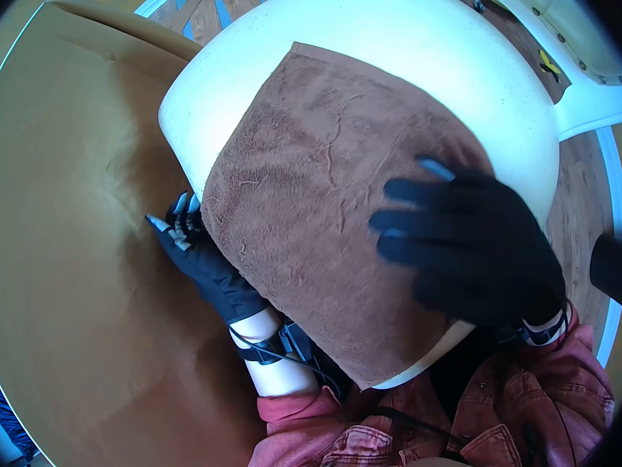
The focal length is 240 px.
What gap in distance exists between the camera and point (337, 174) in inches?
7.78

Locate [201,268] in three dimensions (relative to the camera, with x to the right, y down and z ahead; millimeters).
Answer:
(-125, 40, 251)

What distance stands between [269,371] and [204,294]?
0.442 ft

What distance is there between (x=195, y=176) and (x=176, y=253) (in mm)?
93

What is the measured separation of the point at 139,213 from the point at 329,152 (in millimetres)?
265

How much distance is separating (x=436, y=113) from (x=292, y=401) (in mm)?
370

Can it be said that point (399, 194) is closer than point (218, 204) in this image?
Yes

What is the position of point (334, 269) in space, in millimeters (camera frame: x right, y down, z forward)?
(21, 31, 208)

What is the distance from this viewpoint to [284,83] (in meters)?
0.200

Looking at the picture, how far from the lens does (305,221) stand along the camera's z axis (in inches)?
8.25

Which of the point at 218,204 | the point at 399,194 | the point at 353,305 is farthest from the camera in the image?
the point at 218,204

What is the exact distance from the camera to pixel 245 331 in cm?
28.0

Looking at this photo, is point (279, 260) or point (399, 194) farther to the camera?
point (279, 260)

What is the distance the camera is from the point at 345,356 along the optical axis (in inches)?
8.93

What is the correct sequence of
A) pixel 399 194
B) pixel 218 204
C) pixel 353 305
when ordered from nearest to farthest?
1. pixel 399 194
2. pixel 353 305
3. pixel 218 204

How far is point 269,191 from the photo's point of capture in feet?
0.705

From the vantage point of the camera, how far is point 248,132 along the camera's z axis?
0.696 feet

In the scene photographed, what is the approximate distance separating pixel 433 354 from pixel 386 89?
0.263 meters

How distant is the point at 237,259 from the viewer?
0.817 feet

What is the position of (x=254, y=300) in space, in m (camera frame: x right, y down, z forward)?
(-0.069, 0.082, 0.279)

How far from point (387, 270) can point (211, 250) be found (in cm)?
19.3

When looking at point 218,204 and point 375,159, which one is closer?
point 375,159

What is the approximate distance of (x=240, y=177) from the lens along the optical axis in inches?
8.40
